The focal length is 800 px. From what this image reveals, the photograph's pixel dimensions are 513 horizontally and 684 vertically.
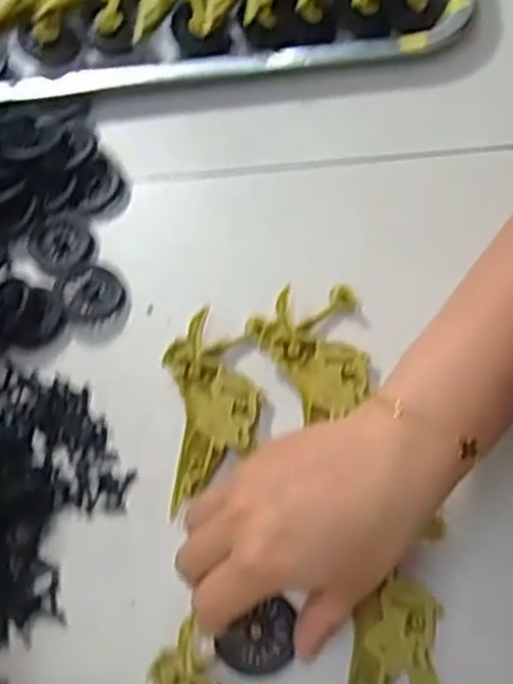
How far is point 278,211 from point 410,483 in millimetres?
207

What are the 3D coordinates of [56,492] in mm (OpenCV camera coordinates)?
(-101, 76, 406)

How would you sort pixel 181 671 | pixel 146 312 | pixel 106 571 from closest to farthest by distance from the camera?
pixel 181 671, pixel 106 571, pixel 146 312

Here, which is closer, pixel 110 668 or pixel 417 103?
pixel 110 668

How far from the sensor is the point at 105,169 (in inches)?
18.70

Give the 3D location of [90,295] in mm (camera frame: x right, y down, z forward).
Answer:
(-91, -26, 438)

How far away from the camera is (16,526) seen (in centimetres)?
40.1

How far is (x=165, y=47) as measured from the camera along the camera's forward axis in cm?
49.3

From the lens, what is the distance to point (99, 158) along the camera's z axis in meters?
0.477

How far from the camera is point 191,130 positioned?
0.483 metres

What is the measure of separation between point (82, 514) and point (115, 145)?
0.720 ft

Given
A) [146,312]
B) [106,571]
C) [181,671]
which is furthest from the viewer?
[146,312]

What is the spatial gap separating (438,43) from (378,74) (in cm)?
3.8

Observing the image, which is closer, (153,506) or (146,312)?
(153,506)

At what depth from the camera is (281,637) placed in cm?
35.3

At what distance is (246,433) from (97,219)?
16.1 centimetres

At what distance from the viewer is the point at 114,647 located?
38.7 cm

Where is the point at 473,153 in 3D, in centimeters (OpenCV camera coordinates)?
(12.3, -10.7, 44.6)

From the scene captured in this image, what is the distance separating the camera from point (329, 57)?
1.529 ft

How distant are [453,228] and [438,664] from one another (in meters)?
0.234

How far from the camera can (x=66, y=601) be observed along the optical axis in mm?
394

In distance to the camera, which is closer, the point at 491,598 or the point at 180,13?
the point at 491,598

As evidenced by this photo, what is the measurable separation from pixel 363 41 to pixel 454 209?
0.369 feet
